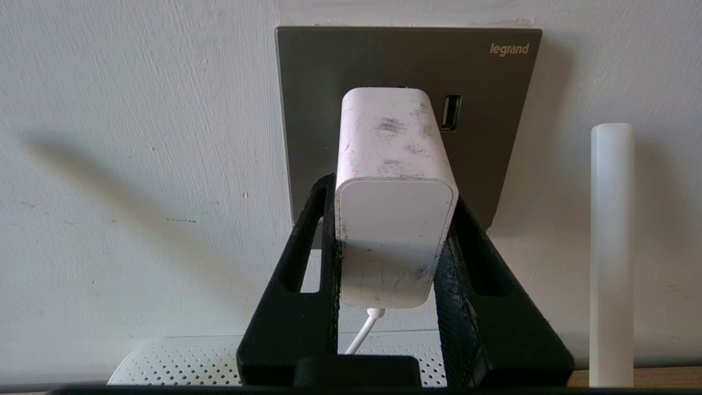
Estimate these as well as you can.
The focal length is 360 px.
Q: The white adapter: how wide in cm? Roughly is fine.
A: ~3 cm
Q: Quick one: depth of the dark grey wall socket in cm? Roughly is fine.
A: ~12 cm
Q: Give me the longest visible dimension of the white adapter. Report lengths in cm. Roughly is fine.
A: ~7 cm
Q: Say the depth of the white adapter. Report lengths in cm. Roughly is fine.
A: ~9 cm
